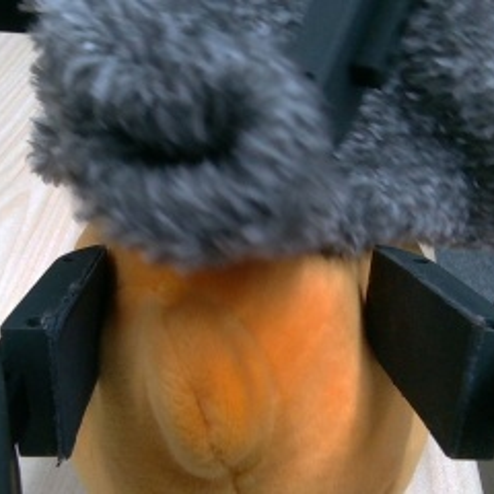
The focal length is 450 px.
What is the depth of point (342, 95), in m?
0.081
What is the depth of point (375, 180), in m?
0.101
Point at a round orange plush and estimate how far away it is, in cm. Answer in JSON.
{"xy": [250, 404], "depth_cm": 7.5}
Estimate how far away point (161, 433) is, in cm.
7.9
